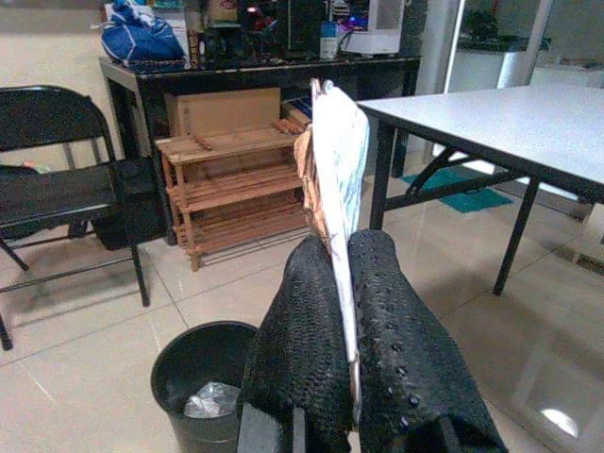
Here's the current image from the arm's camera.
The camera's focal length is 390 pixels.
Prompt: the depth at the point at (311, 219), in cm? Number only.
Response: 9.1

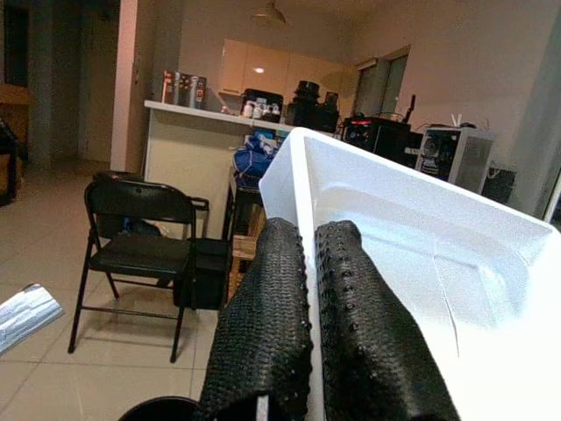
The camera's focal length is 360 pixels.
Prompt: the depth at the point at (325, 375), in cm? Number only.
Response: 6.4

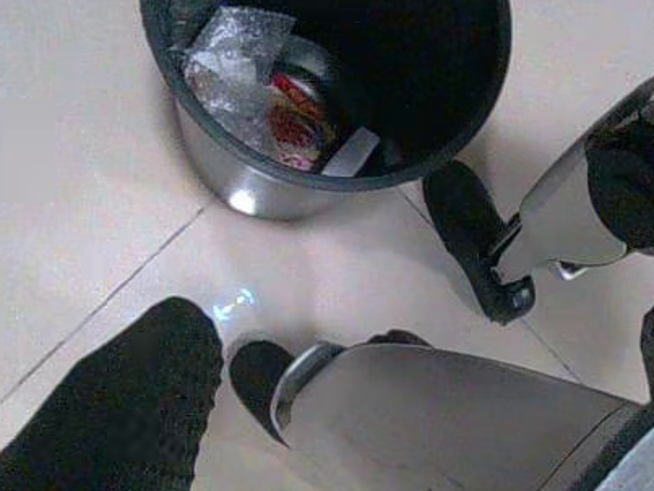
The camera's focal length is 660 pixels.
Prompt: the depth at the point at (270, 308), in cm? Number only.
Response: 61.5

